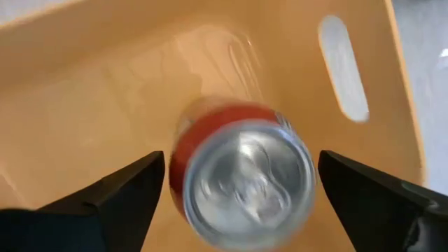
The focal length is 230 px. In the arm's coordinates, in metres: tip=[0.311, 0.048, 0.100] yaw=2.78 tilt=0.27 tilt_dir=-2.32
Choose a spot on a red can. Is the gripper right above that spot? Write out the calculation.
Red can: at (241, 178)
Where the gripper would land: (245, 165)
Gap right in the image ~ -0.005 m
Gap up in the image ~ -0.001 m
Image right, in the arm's axes = (cos(yaw), sin(yaw)) = (cos(2.78), sin(2.78)) = (-0.935, 0.354)
Image up, in the arm's axes = (-sin(yaw), cos(yaw)) = (-0.354, -0.935)
Move = gap right * image right + gap up * image up = -0.005 * (-0.935, 0.354) + (-0.001) * (-0.354, -0.935) = (0.005, -0.001) m
New position = tip + move = (0.311, 0.048) + (0.005, -0.001) = (0.316, 0.047) m
Distance to move = sqrt(0.005**2 + (-0.001)**2) = 0.005 m
Lined up (within 0.02 m)? 0.005 < 0.02, so yes
